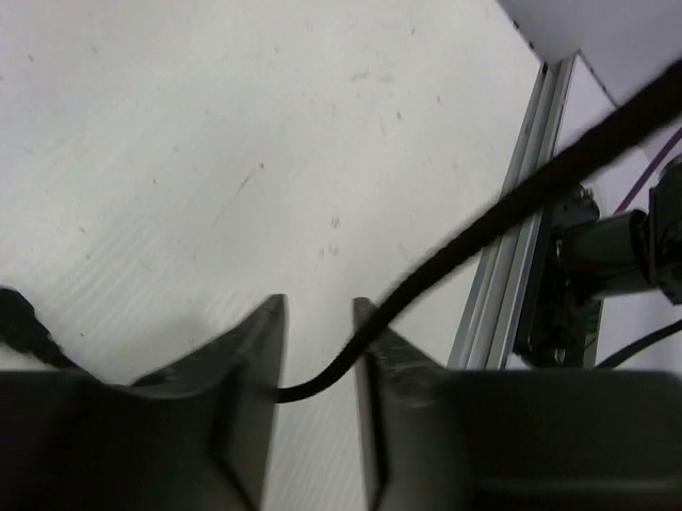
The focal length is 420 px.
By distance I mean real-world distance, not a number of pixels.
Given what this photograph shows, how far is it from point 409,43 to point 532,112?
183 mm

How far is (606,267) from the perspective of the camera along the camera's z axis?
0.305 meters

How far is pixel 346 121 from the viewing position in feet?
0.809

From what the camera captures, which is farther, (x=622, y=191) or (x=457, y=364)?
(x=622, y=191)

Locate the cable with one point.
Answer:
(501, 208)

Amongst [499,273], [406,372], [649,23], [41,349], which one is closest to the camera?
[406,372]

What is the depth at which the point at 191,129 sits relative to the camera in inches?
7.44

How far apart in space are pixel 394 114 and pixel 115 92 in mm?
167

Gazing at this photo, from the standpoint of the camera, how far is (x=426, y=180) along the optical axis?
0.276m

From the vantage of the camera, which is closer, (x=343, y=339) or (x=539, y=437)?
(x=539, y=437)

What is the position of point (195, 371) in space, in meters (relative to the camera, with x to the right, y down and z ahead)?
(-0.027, 0.022, 0.081)

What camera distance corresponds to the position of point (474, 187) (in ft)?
1.004

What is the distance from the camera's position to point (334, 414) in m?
0.196

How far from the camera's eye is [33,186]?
0.149m

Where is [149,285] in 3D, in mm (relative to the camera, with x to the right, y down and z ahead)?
(-72, 10, 163)

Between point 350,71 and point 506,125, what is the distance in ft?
0.552

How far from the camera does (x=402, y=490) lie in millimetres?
53

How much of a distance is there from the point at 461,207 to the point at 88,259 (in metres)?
0.230
